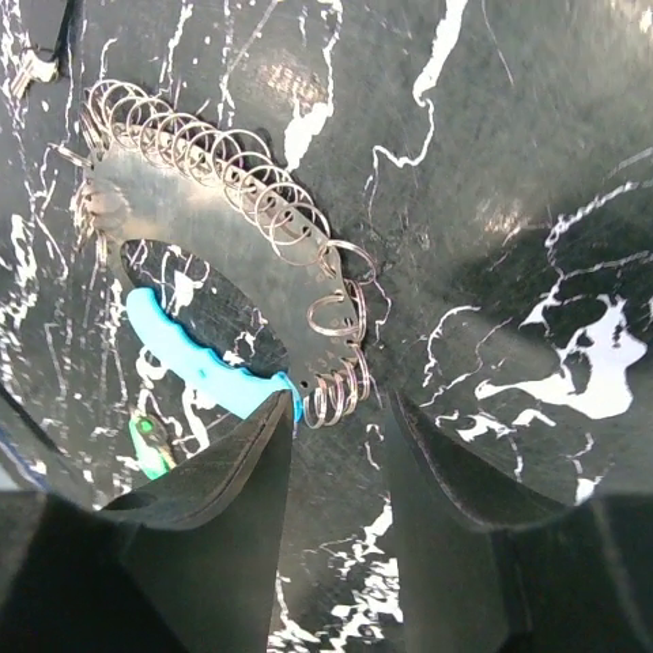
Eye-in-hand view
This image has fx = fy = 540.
**fingertips to the coil, forward component along the gripper's axis only? Give it in cm. Leave out the unit.**
10.5

**I need to line up with the silver key. How far sideways? Give it in cm. Leave out the unit. Count right as positive.**
-15.2

**L/R offset to the coil from the tips? Give it in cm. Leave out the unit. Positive means right.**
-4.2

**Give the along-axis distance from the fingertip plane to the silver key. Give it in cm. Leave out the unit.**
18.9

